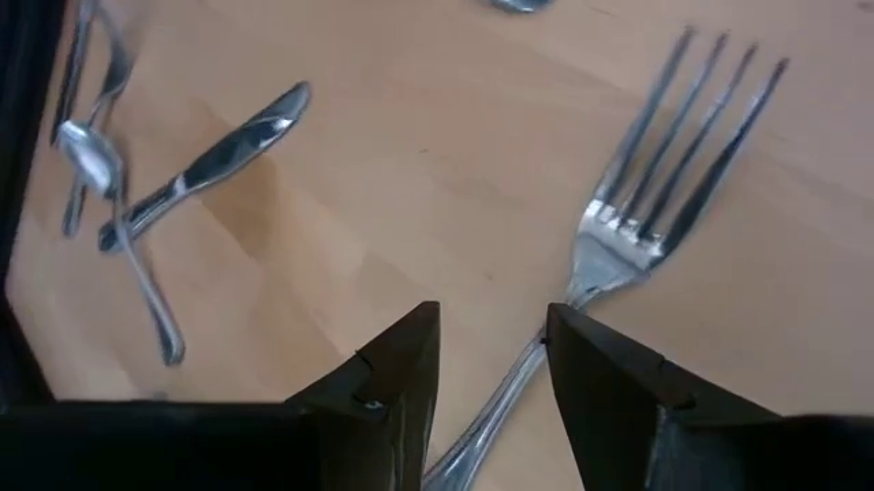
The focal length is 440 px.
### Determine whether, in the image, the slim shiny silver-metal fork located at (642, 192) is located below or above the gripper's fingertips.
above

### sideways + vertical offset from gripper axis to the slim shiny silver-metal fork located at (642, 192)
right by 4.7cm, up by 2.8cm

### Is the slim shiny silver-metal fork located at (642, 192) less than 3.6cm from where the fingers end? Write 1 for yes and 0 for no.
0

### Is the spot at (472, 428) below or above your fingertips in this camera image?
below

